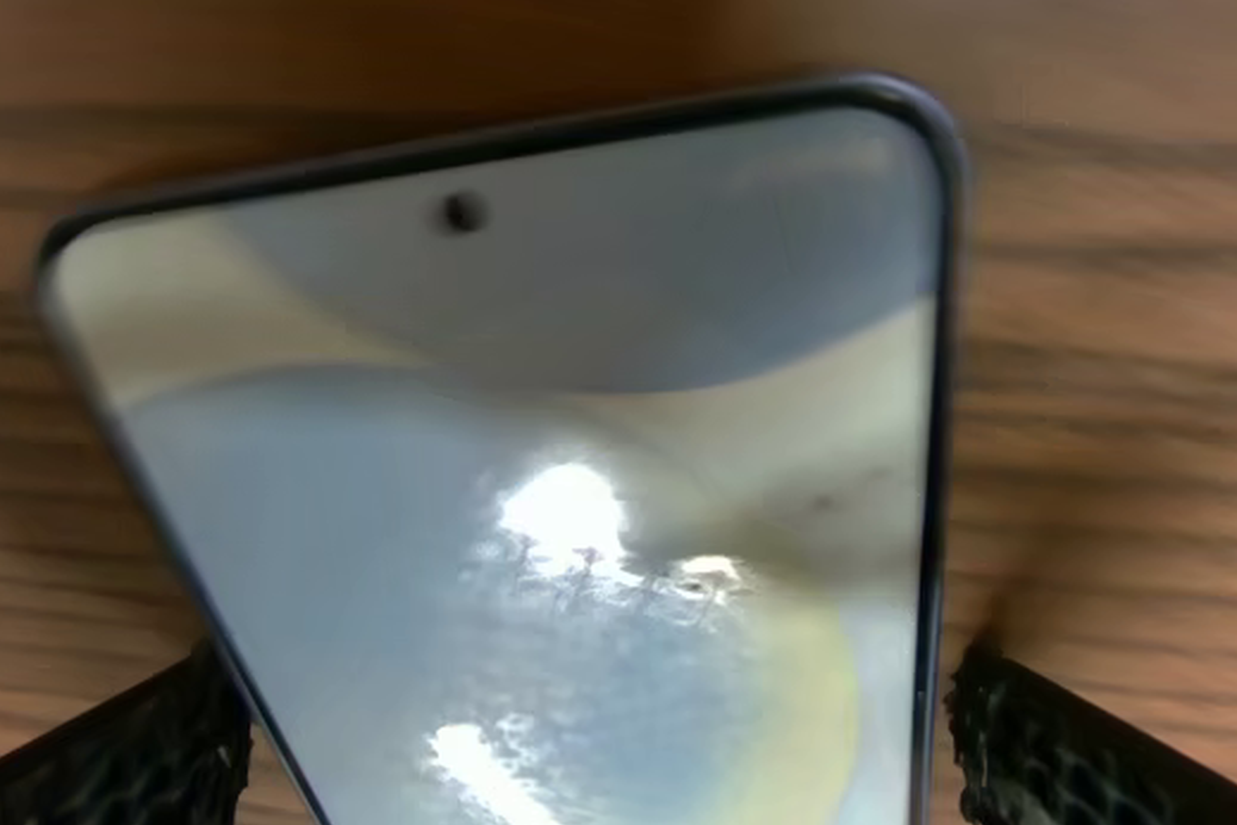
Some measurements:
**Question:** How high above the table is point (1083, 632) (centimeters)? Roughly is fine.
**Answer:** 0 cm

